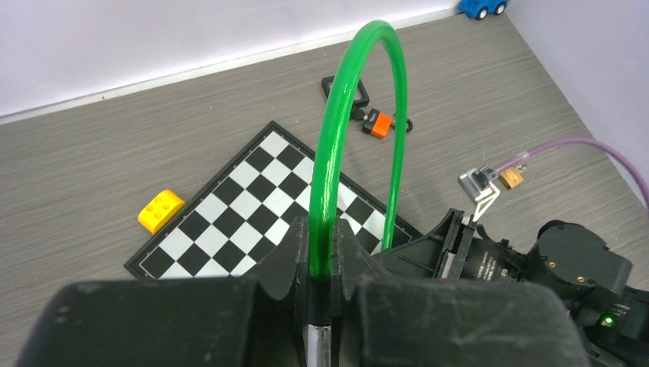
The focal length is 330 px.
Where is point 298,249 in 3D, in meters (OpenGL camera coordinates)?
(-0.008, -0.020, -0.102)

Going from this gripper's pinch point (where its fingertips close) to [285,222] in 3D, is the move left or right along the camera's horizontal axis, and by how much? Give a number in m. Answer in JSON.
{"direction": "left", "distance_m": 0.057}

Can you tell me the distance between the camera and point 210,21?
546mm

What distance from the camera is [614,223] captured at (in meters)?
0.581

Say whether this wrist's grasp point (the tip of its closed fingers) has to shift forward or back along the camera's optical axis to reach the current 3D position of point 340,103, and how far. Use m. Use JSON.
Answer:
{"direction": "back", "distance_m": 0.019}

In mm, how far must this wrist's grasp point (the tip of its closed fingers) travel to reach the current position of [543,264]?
241

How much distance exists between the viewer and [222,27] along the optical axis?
22.25 inches

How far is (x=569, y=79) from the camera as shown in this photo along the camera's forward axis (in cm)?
67.4

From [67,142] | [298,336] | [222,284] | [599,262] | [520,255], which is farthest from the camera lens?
[67,142]

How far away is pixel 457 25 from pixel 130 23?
0.629 metres

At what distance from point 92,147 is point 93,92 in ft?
0.360

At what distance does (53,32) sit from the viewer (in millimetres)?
466

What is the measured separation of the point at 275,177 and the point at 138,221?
0.219 metres

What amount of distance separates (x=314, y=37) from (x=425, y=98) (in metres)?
0.249

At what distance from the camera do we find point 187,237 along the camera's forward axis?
0.483 meters

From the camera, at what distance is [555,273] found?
0.912 feet

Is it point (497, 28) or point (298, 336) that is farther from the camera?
point (497, 28)

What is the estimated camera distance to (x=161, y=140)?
555 mm

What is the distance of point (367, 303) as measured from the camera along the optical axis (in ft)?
0.126

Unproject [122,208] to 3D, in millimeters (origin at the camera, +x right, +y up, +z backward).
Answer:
(-313, -37, -508)

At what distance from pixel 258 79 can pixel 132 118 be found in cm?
22.8

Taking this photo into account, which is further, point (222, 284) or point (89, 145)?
point (89, 145)

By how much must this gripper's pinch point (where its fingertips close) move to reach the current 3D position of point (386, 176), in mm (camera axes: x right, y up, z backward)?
(109, 32, -421)

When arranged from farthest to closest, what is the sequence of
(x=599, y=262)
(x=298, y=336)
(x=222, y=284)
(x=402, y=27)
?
(x=402, y=27) > (x=599, y=262) > (x=298, y=336) > (x=222, y=284)

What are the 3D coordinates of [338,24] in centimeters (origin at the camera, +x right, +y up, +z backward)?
(2.8, 31.9, -65.9)

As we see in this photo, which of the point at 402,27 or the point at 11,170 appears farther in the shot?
the point at 402,27

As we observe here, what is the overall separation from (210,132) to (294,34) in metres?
0.253
